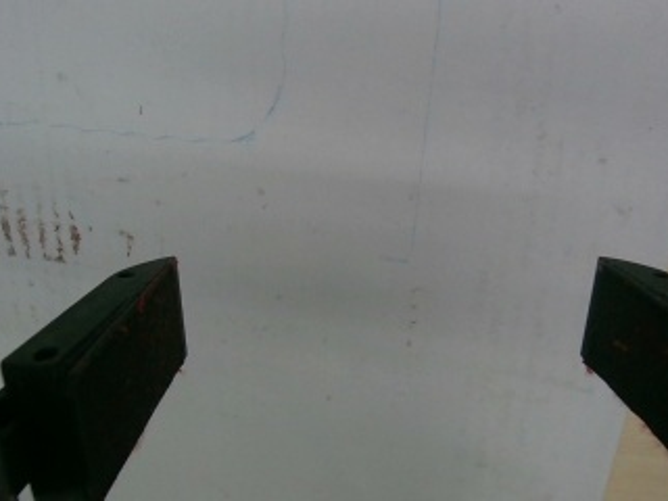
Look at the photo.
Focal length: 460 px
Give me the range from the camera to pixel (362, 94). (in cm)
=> 21.3 cm
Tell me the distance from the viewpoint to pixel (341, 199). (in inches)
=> 8.9 in
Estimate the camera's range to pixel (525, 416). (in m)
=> 0.241 m
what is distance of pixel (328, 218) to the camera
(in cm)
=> 23.0 cm
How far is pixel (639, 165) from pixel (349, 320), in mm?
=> 155 mm
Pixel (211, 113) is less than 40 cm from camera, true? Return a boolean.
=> true
